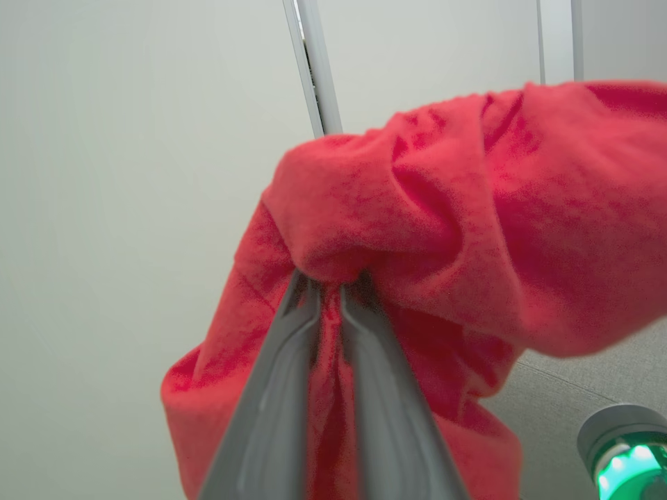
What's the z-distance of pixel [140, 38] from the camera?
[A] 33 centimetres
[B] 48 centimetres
[B] 48 centimetres
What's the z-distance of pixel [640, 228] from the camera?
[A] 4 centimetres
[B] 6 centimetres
[B] 6 centimetres
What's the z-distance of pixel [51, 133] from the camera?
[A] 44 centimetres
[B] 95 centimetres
[A] 44 centimetres
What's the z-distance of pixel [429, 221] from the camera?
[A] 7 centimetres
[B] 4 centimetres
[A] 7 centimetres
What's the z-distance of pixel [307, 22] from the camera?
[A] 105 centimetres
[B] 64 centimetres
[B] 64 centimetres
